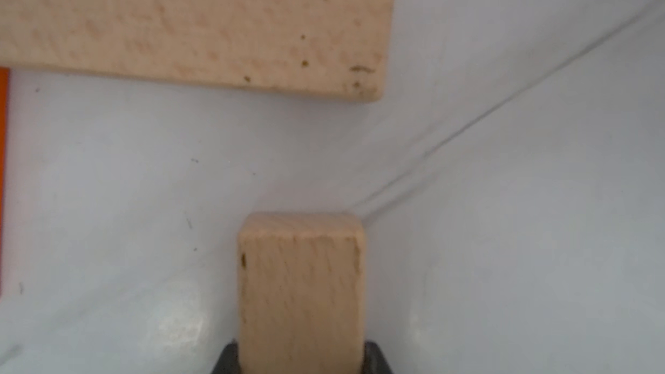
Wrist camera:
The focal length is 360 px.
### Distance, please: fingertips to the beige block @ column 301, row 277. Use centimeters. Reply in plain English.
Straight-line range from the fingertips to the beige block @ column 301, row 277: 3.4 centimeters.

